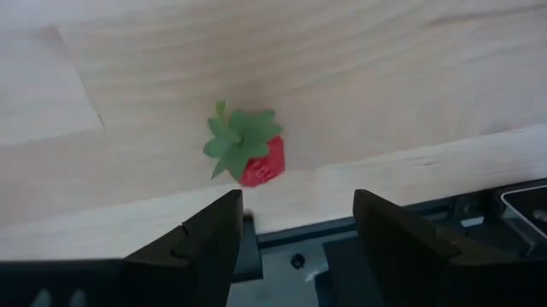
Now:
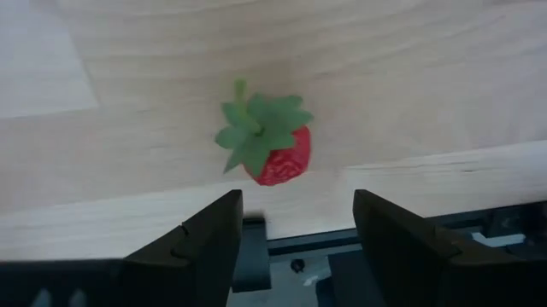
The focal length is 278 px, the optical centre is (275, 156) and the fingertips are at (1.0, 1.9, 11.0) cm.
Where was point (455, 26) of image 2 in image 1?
[401, 44]
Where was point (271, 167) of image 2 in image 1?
[250, 172]
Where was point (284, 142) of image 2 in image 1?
[260, 150]
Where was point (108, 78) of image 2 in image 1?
[109, 103]
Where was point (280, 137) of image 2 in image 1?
[257, 146]
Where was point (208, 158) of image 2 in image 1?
[198, 166]
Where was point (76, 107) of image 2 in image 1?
[81, 129]
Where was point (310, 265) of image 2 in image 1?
[297, 255]
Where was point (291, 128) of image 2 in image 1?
[266, 138]
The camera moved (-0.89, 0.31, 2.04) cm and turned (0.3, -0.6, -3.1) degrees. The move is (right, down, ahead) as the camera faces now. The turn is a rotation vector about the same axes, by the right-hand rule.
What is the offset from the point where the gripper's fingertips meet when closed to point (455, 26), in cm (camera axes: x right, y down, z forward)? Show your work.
Same point in image 1: (401, 44)
Lens distortion: small
Corrected for the turn = (401, 44) rotated by (-0.3, 0.6, 3.1) degrees = (410, 52)
Disparity in x = 410 - 455 = -45 px
Pixels from centre = 410 - 275 = 135 px
Depth = (focal length * move right - pixels from centre * move ahead) / disparity = (278 * (-0.89) - 135 * 2.04) / (-45) = (-247.42 - 275.4) / (-45) = -522.82 / (-45) = 11.6 cm
Right of the camera = (x - centre x) * depth / focal length = (455 - 275) * 11.6 / 278 = 7.5 cm
Down from the camera = (y - centre y) * depth / focal length = (26 - 156) * 11.6 / 278 = -5.4 cm
From the fingertips = (right, down, depth) - fingertips = (7.5, -5.4, 11.6) - (1.0, 1.9, 11.0) = (6.5, -7.3, 0.6) cm
Between the fingers? no
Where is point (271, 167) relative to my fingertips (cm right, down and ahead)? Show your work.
Same point in image 1: (250, 172)
Lens distortion: small
Corrected for the turn = (250, 172) rotated by (-0.3, 0.6, 3.1) degrees = (252, 172)
Disparity in x = 252 - 271 = -19 px
Pixels from centre = 252 - 275 = -23 px
Depth = (focal length * move right - pixels from centre * move ahead) / disparity = (278 * (-0.89) - (-23) * 2.04) / (-19) = (-247.42 - (-46.92)) / (-19) = -200.5 / (-19) = 10.6 cm
Right of the camera = (x - centre x) * depth / focal length = (271 - 275) * 10.6 / 278 = -0.2 cm
Down from the camera = (y - centre y) * depth / focal length = (167 - 156) * 10.6 / 278 = 0.4 cm
From the fingertips = (right, down, depth) - fingertips = (-0.2, 0.4, 10.6) - (1.0, 1.9, 11.0) = (-1.2, -1.5, -0.4) cm
Between the fingers? maybe
